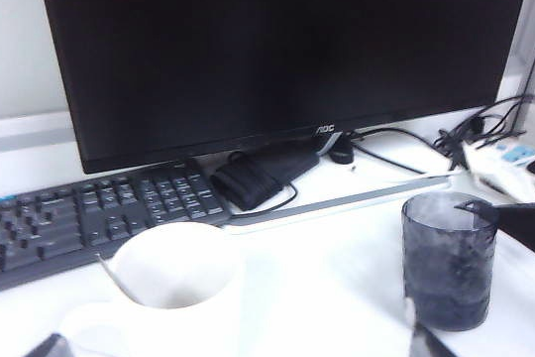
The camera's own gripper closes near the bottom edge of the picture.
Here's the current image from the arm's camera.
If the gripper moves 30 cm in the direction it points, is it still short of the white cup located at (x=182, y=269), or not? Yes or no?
No
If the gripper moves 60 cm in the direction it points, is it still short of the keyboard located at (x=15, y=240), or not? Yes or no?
No
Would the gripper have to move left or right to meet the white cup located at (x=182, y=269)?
left
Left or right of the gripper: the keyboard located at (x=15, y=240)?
left
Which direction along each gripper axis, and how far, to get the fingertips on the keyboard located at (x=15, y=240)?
25.5 cm left; 20.6 cm down; 28.7 cm forward
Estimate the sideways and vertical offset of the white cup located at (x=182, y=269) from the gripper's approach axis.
6.7 cm left; 15.9 cm down
